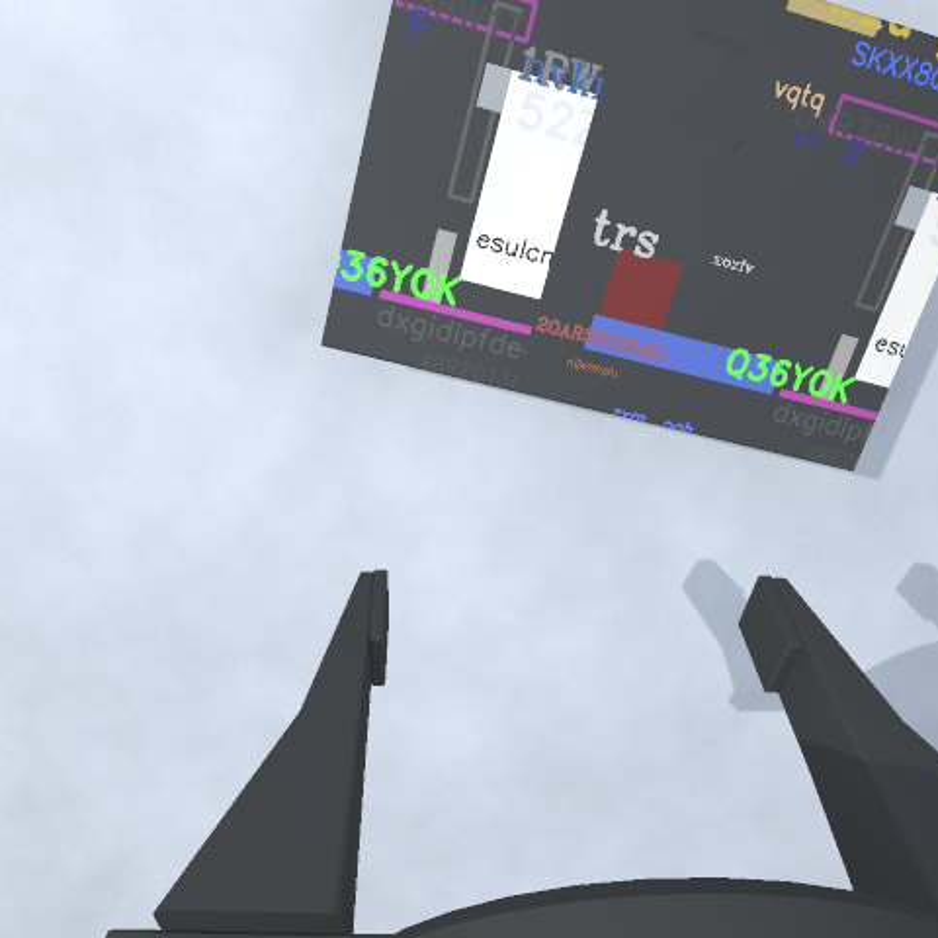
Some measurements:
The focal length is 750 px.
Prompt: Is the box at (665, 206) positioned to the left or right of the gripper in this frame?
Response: My answer: right.

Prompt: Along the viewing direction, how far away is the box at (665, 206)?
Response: The camera is 20.4 centimetres from the box at (665, 206).

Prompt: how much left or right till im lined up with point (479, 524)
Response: Around 0.8 centimetres to the left.

